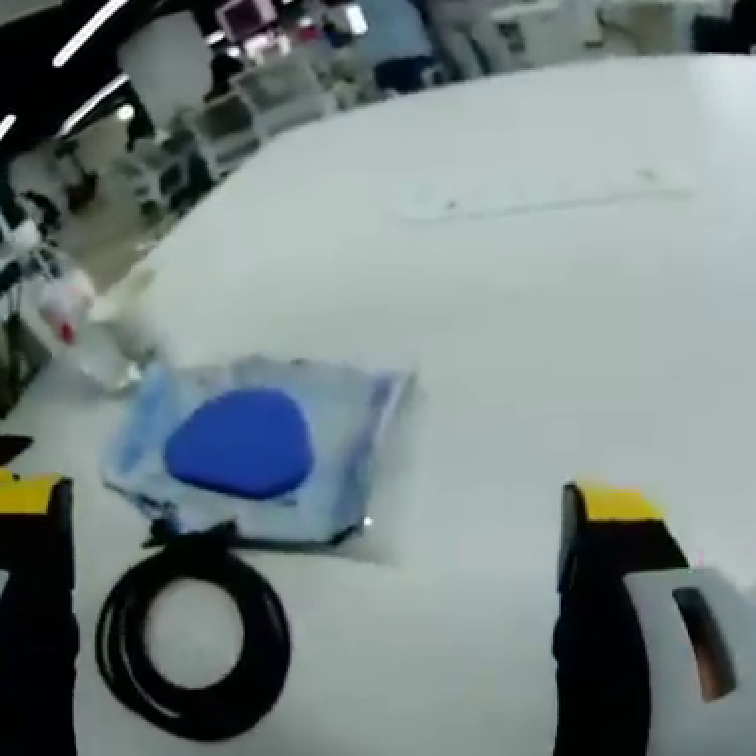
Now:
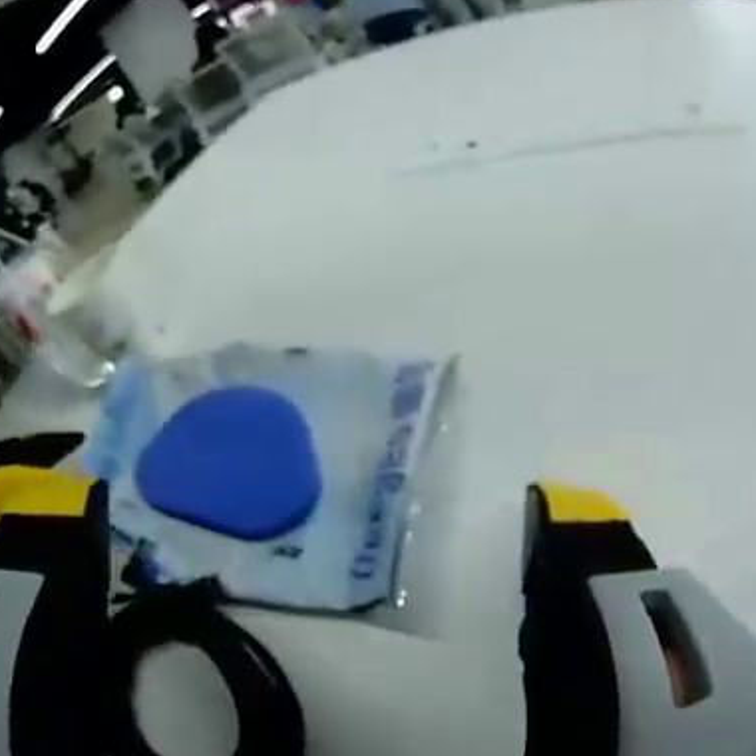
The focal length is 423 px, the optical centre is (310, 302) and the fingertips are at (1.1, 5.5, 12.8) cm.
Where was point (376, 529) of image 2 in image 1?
[352, 487]
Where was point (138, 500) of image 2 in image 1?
[164, 474]
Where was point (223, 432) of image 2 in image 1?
[238, 422]
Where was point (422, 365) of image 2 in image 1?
[393, 374]
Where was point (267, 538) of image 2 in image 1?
[270, 497]
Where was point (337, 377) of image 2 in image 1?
[328, 382]
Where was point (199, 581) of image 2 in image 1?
[217, 528]
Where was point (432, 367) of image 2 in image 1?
[400, 376]
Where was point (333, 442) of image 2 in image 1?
[323, 428]
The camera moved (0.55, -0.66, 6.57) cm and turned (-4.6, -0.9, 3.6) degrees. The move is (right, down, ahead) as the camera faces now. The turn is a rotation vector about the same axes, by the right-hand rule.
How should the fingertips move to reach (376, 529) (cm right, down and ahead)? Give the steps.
Same point in image 1: (352, 487)
Lens distortion: too large to triangulate
Depth ≈ 12.2 cm
Right of the camera ≈ 2.1 cm
Down from the camera ≈ 7.4 cm
From the fingertips = (right, down, depth) - fingertips = (2.1, 7.4, 12.2) - (1.1, 5.5, 12.8) = (1.0, 1.9, -0.6) cm
If I closed now, would that point be between the fingertips? no
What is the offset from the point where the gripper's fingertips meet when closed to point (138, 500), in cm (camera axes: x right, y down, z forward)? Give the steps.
Same point in image 1: (164, 474)
Lens distortion: too large to triangulate
Depth ≈ 19.6 cm
Right of the camera ≈ -9.3 cm
Down from the camera ≈ 10.7 cm
From the fingertips = (right, down, depth) - fingertips = (-9.3, 10.7, 19.6) - (1.1, 5.5, 12.8) = (-10.4, 5.2, 6.8) cm
If I closed now, would that point be between the fingertips? no
